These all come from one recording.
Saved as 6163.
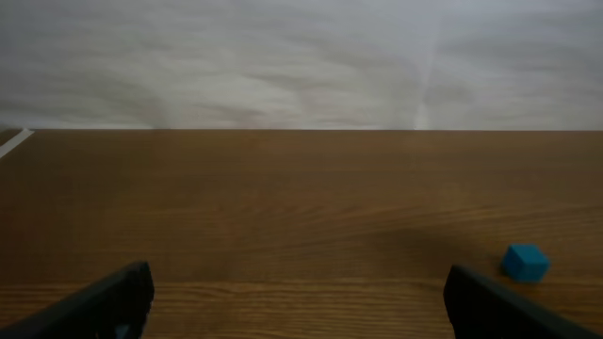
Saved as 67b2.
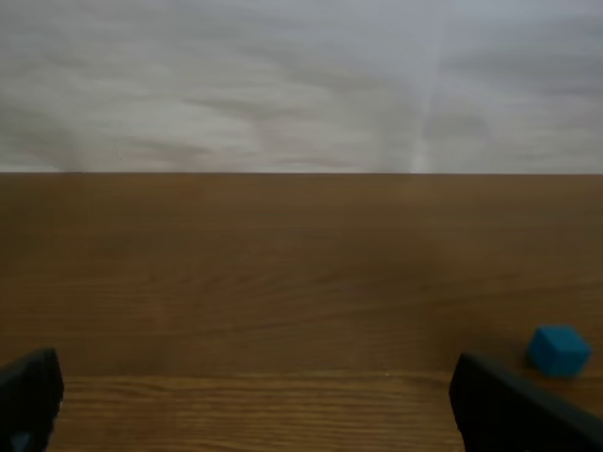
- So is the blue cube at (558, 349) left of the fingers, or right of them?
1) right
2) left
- 1) right
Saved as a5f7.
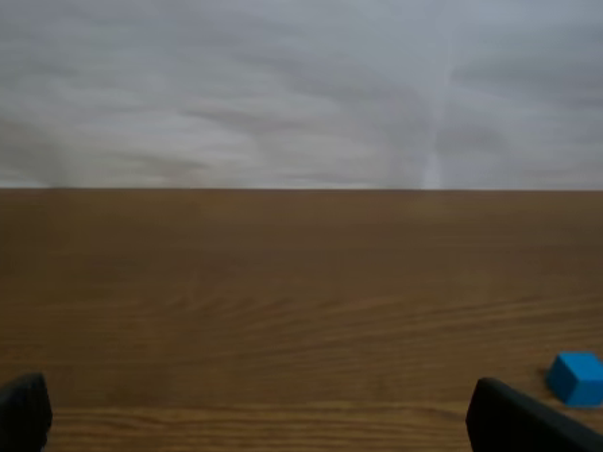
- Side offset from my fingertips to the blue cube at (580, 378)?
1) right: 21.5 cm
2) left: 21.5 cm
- 1) right: 21.5 cm
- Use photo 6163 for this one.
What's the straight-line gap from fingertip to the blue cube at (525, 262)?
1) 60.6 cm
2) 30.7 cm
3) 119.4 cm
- 2) 30.7 cm
